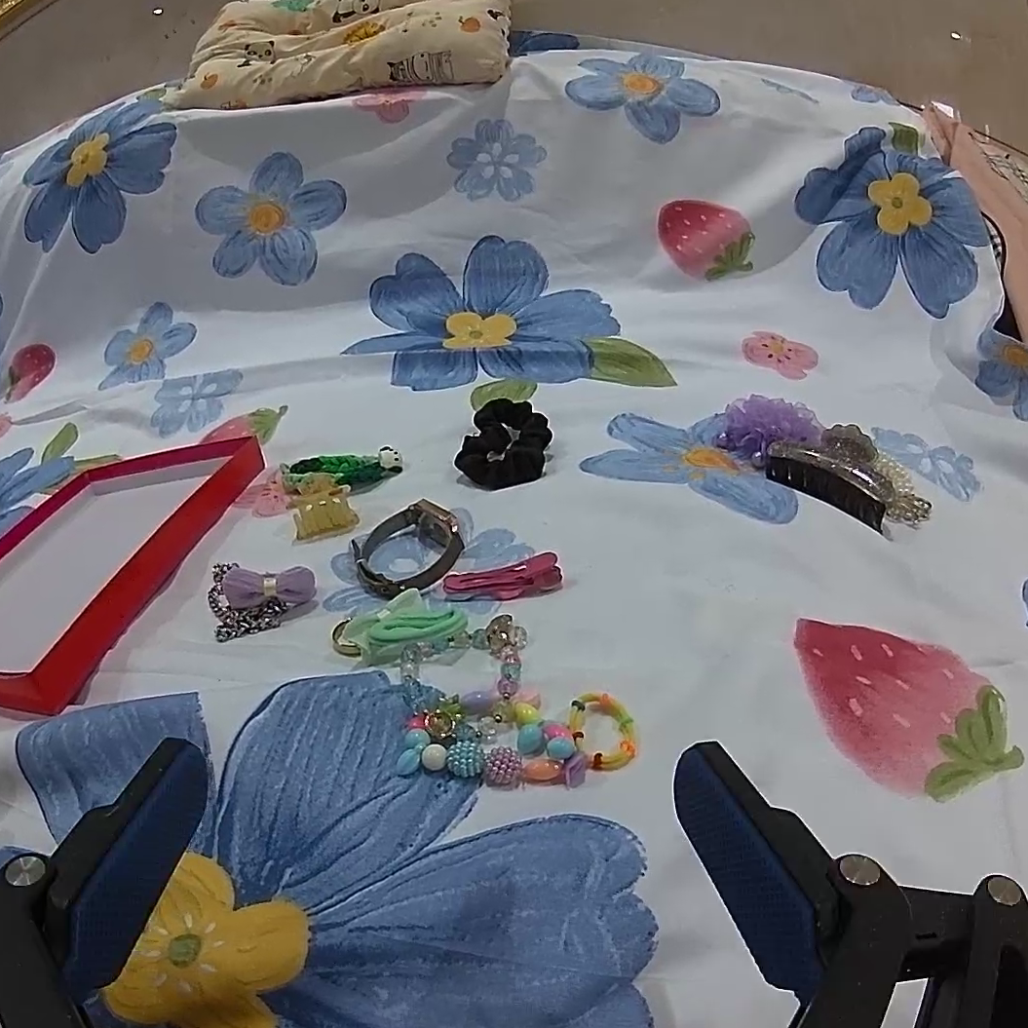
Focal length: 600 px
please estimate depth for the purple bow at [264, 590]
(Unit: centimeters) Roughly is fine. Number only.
31
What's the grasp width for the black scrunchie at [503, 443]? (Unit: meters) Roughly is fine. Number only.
0.05
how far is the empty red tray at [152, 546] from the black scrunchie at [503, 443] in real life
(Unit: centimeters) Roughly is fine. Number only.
24
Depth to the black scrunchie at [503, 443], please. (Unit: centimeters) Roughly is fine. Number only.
40
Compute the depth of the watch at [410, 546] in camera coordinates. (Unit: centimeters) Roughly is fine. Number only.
35
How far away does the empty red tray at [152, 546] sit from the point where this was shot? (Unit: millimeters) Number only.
343
